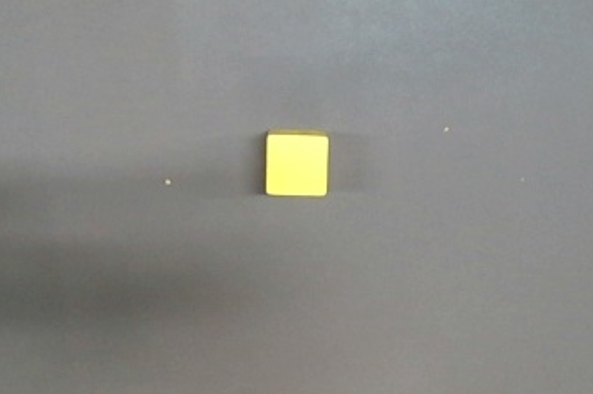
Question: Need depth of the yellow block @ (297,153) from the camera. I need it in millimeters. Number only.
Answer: 558

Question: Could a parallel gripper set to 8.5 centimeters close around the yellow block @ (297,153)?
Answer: Yes.

